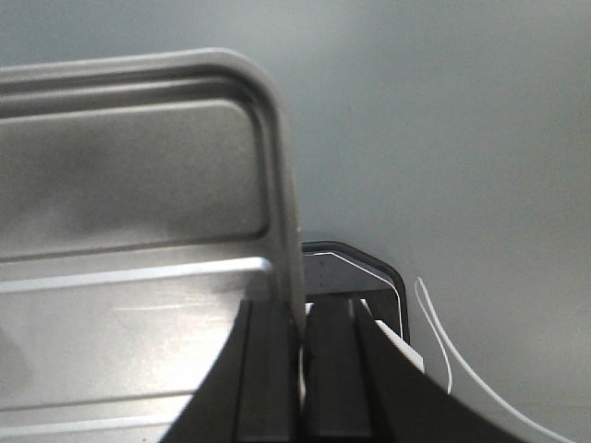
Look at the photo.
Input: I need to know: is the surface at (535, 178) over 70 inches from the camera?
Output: No
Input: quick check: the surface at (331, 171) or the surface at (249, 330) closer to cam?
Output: The surface at (249, 330)
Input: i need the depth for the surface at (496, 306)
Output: About 41.3 inches
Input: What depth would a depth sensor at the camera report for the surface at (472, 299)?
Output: About 41.2 inches
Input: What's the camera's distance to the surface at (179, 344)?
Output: About 5.4 inches
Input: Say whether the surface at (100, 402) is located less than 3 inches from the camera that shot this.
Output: No
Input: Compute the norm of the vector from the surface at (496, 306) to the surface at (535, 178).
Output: About 12.1 inches
